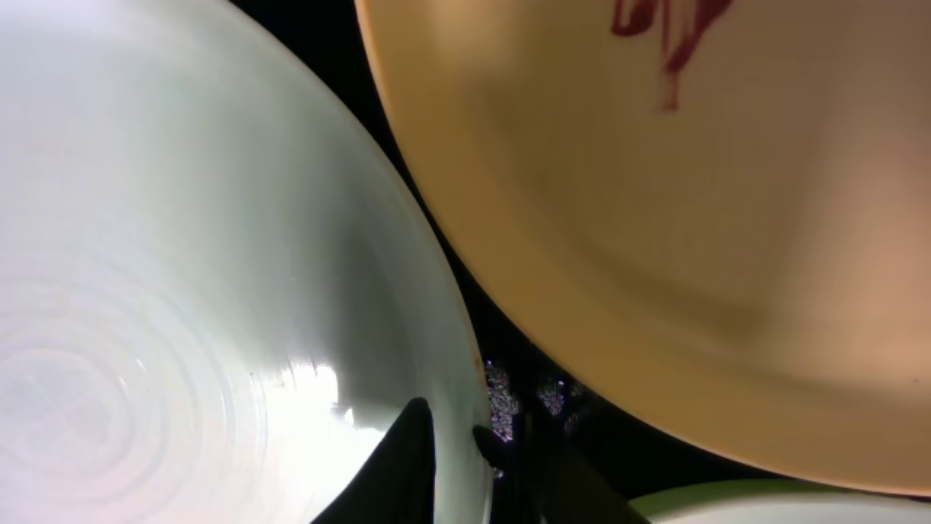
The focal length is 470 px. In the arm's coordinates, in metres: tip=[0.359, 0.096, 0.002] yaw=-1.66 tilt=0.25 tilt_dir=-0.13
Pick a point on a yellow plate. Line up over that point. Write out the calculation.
Yellow plate: pixel (666, 155)
Spot straight below the gripper: (460, 428)
Offset right in the picture ≈ 0.039 m
Offset up in the picture ≈ 0.055 m
Picture right, in the arm's axes = (cos(yaw), sin(yaw)) = (cos(-1.66), sin(-1.66)) = (-0.089, -0.996)
Picture up, in the arm's axes = (-sin(yaw), cos(yaw)) = (0.996, -0.089)
Move = offset right × picture right + offset up × picture up = 0.039 × (-0.089, -0.996) + 0.055 × (0.996, -0.089) = (0.051, -0.044) m
Target = tip + move = (0.359, 0.096) + (0.051, -0.044) = (0.410, 0.052) m
Length of the move = √(0.051² + (-0.044)²) = 0.067 m
Already lined up (within 0.02 m)? 0.067 ≥ 0.02, so no
